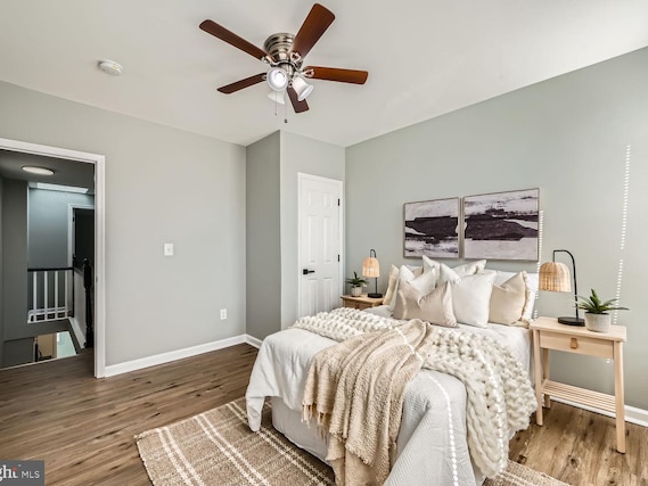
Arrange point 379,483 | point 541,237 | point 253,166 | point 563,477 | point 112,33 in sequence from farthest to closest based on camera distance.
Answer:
1. point 253,166
2. point 541,237
3. point 112,33
4. point 563,477
5. point 379,483

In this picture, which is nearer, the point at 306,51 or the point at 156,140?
the point at 306,51

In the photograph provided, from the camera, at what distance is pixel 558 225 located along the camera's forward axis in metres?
2.56

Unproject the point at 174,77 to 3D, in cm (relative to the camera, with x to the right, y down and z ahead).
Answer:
(-123, -136, 260)

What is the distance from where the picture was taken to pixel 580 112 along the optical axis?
2458mm

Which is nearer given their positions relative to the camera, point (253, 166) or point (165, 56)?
point (165, 56)

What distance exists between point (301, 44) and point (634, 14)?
2.04 meters

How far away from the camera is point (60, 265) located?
6.60 metres

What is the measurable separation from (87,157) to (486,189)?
3.90 meters

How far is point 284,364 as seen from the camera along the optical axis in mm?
1991

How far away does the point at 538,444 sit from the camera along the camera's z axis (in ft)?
6.53

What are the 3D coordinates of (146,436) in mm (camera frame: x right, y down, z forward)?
(-1192, 1303, 2122)

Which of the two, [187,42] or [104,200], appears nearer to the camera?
[187,42]

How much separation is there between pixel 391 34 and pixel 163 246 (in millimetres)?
3080

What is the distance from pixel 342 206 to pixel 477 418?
10.7 feet

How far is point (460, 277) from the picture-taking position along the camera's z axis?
275 cm

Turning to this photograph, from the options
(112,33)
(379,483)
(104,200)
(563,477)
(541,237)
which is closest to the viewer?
(379,483)

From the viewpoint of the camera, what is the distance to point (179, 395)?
108 inches

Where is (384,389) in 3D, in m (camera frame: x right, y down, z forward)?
(0.28, 0.69, 1.45)

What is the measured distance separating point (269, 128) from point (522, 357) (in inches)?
131

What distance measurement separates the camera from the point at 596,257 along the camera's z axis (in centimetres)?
238

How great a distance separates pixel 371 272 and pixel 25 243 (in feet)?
18.7

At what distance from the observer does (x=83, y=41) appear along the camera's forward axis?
216 cm
